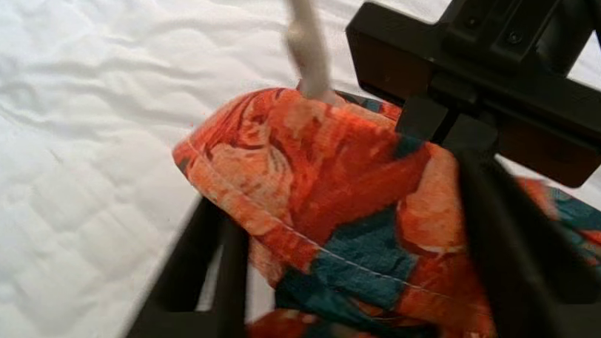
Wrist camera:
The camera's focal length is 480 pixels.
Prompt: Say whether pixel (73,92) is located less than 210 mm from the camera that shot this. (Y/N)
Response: N

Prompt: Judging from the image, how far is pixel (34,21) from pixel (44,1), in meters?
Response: Around 0.033 m, point to point.

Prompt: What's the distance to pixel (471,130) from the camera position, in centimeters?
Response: 17.2 cm, roughly.

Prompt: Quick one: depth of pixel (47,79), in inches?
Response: Estimated at 20.3 in.

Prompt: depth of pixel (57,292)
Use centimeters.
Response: About 41.5 cm from the camera.

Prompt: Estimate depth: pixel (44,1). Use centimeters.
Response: About 56.9 cm from the camera.

